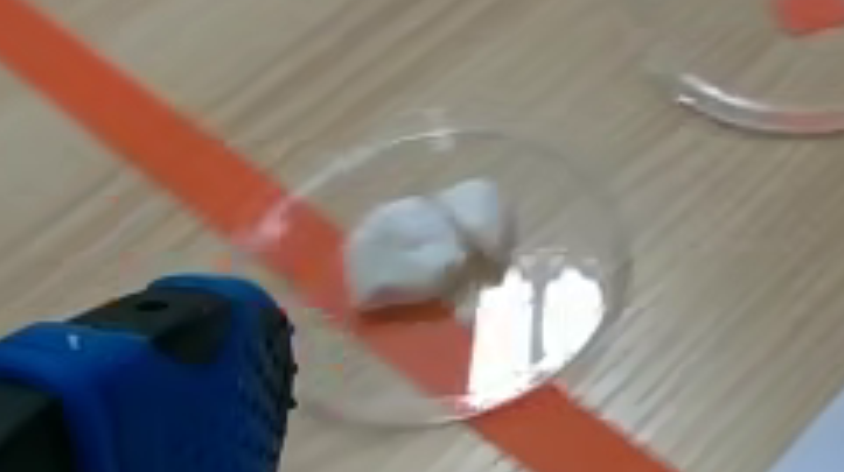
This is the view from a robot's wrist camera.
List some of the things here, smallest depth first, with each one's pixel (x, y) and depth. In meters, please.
1. clear petri dish: [516, 326], 0.311 m
2. white stone: [400, 253], 0.311 m
3. white stone: [474, 208], 0.320 m

